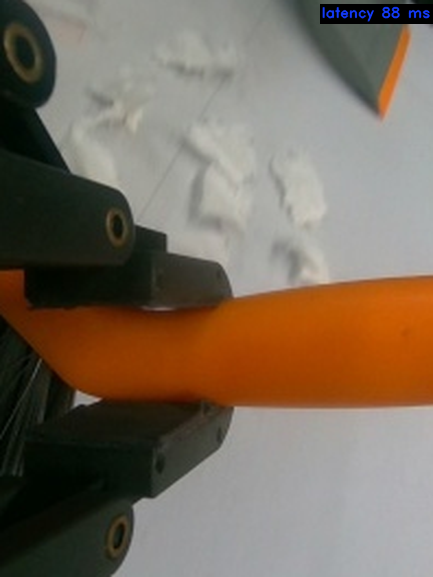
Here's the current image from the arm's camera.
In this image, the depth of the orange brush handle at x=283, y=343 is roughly 8.6 centimetres.
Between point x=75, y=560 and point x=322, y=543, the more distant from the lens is point x=322, y=543.
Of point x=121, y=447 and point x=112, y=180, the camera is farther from point x=112, y=180.
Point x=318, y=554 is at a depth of 23.4 centimetres.
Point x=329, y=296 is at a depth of 8.7 centimetres.
